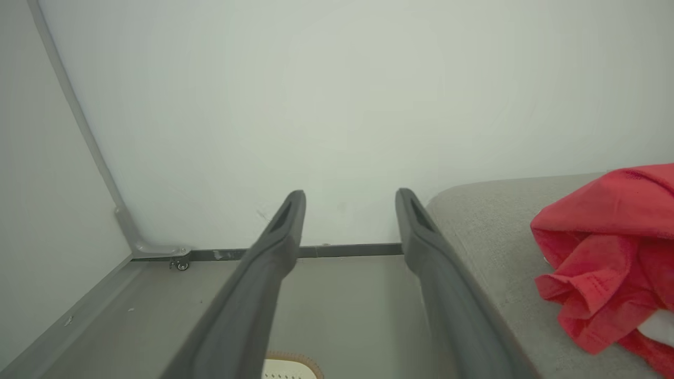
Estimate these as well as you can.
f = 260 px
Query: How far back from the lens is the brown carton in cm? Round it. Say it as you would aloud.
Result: Not in this picture.
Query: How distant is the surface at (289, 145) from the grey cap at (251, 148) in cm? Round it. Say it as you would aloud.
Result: Not in view.
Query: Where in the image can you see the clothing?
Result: (606, 252)
